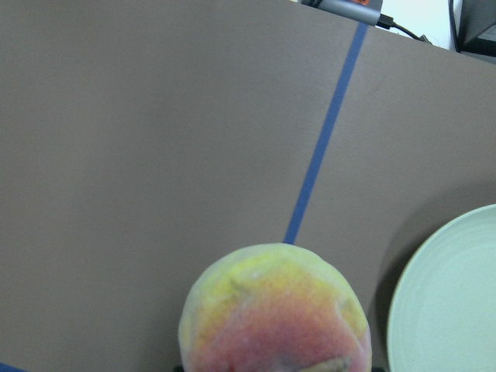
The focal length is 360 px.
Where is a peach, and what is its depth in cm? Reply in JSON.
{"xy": [271, 309], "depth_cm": 15.6}
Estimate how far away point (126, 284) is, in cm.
32.3
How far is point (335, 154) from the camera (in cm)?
33.8
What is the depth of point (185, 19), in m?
0.346
